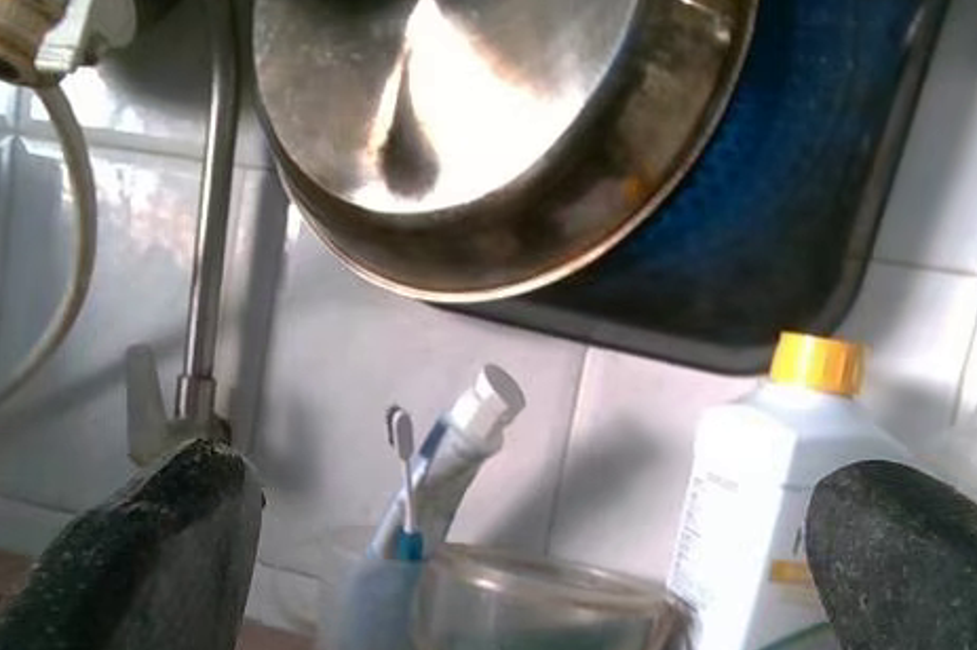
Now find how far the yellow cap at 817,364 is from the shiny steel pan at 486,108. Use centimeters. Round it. around 19cm
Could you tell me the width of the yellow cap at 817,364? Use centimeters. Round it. around 2cm
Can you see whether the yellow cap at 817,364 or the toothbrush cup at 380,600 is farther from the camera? the toothbrush cup
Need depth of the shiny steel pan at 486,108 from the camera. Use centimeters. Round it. around 38cm
